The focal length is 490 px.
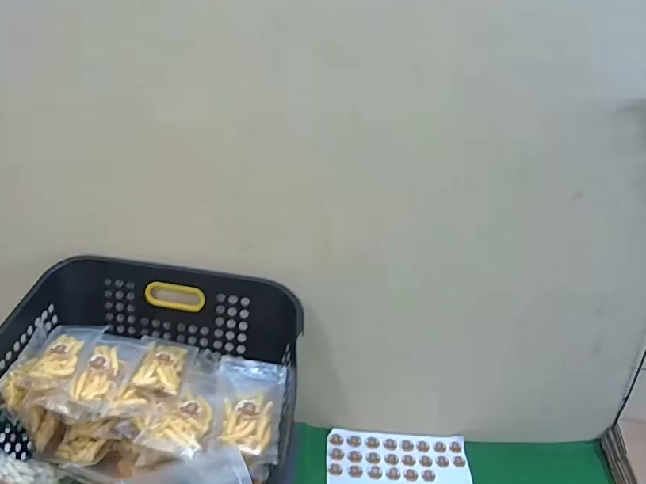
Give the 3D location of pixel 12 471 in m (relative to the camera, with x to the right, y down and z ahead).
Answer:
(-0.411, 0.326, 0.516)

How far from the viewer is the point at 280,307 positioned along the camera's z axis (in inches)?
29.90

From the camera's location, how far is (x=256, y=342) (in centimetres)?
81.8

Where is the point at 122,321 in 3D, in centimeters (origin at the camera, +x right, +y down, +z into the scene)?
(-35.6, 14.5, 81.2)

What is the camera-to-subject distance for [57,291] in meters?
0.726

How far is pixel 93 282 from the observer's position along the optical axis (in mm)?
781

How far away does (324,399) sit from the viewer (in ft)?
3.159

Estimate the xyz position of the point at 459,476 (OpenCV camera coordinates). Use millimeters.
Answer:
(312, 487, 922)

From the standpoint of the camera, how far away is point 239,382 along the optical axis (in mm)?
674

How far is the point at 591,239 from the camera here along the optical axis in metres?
0.824

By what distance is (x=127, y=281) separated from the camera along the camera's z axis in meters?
0.788

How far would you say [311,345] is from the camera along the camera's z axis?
2.978 feet
